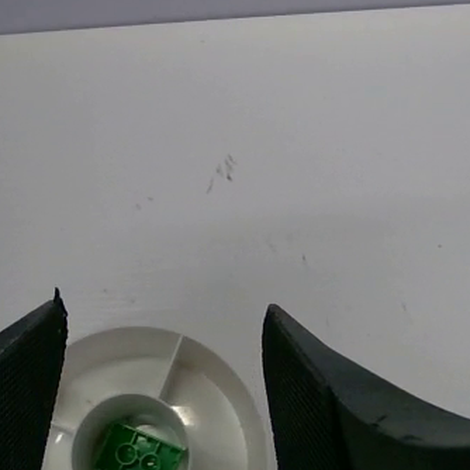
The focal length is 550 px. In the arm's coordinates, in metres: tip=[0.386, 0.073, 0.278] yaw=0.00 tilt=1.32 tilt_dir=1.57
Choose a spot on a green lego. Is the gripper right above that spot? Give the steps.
Green lego: pixel (138, 460)
Going straight down, the gripper lands at: (169, 405)
Gap right in the image ≈ -0.018 m
Gap up in the image ≈ -0.024 m
Image right, in the arm's axes = (cos(yaw), sin(yaw)) = (cos(0.00), sin(0.00)) = (1.000, 0.000)
Image up, in the arm's axes = (-sin(yaw), cos(yaw)) = (0.000, 1.000)
Move = gap right × image right + gap up × image up = -0.018 × (1.000, 0.000) + (-0.024) × (0.000, 1.000) = (-0.018, -0.024) m
New position = tip + move = (0.386, 0.073) + (-0.018, -0.024) = (0.368, 0.049) m
Length of the move = √((-0.018)² + (-0.024)²) = 0.030 m
Lined up (within 0.02 m)? 0.030 ≥ 0.02, so no
